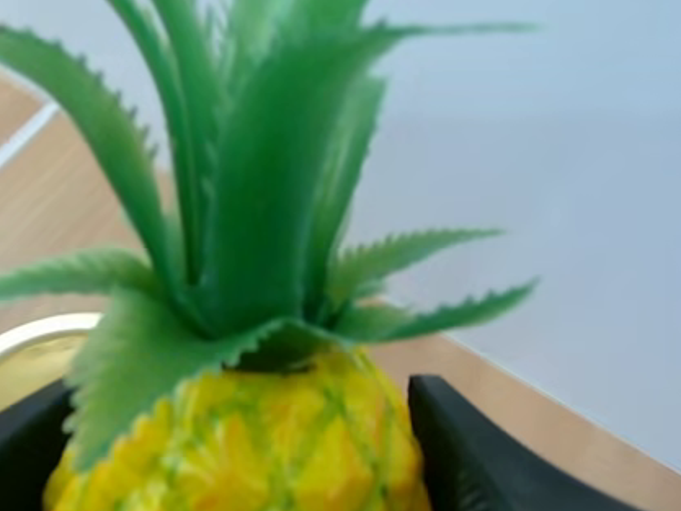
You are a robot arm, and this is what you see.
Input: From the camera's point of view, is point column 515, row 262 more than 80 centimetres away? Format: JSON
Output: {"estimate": false}
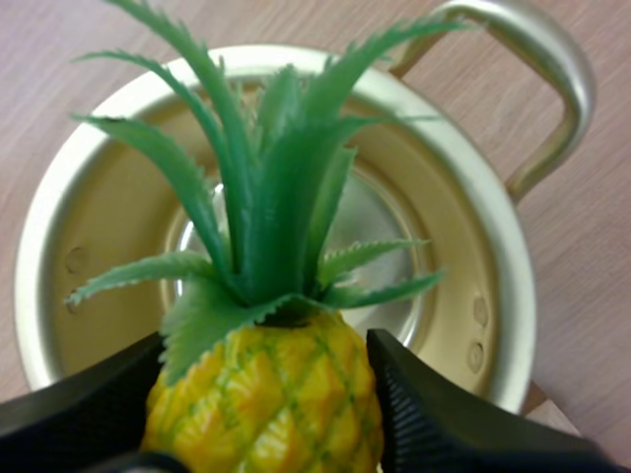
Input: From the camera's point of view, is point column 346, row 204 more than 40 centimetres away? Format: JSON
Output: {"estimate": false}
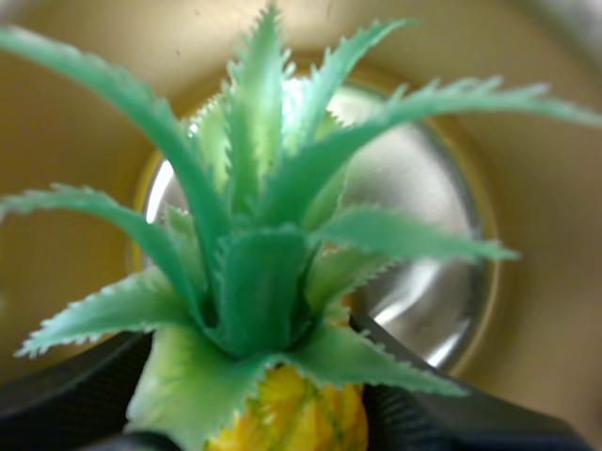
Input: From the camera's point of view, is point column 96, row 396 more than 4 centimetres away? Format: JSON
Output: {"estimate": true}
